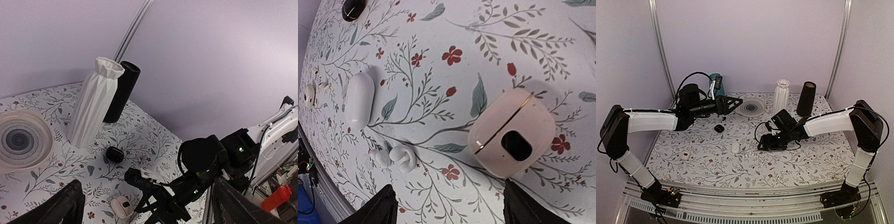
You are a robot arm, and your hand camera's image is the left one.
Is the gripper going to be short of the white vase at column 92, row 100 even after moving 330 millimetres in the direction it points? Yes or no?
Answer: No.
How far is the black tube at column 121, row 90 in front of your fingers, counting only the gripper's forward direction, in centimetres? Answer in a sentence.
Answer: Measured along the approach axis, the fingertips are short of the black tube at column 121, row 90 by 41.1 centimetres.
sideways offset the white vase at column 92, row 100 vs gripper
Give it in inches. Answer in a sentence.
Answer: The lateral offset of the white vase at column 92, row 100 from the gripper fingertips is 4.7 inches to the left.
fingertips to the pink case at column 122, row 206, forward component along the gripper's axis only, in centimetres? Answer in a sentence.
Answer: Along the gripper's pointing direction, the pink case at column 122, row 206 lies ahead of the fingertips by 13.3 centimetres.
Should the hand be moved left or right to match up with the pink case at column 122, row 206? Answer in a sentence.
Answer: The side of the gripper that the pink case at column 122, row 206 is on is the left.
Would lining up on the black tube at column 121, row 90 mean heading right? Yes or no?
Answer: No.
